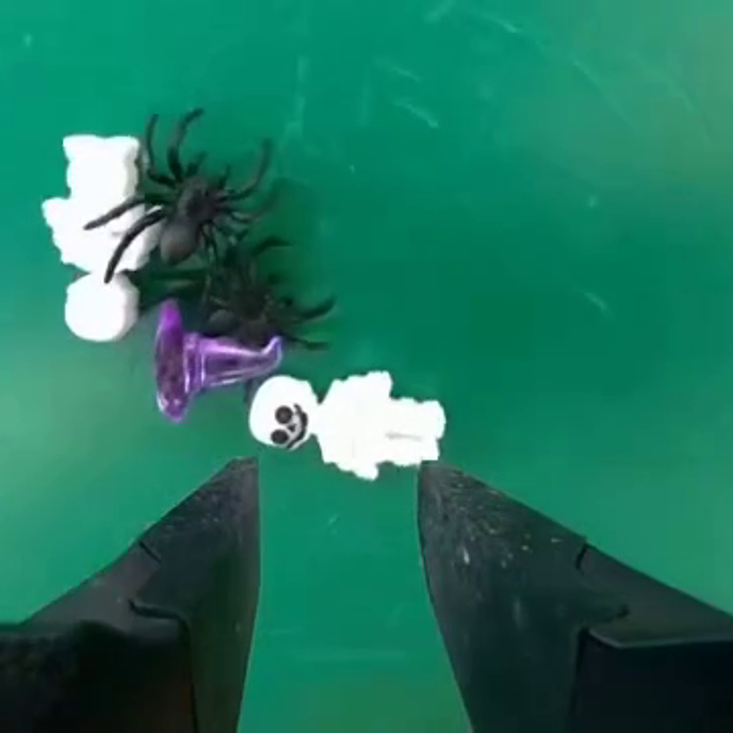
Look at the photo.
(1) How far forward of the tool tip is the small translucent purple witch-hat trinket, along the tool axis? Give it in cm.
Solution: The small translucent purple witch-hat trinket is 2.0 cm ahead.
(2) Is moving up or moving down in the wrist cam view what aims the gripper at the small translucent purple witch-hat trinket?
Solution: Looks like up.
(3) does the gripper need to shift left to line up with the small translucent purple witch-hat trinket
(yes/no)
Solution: yes
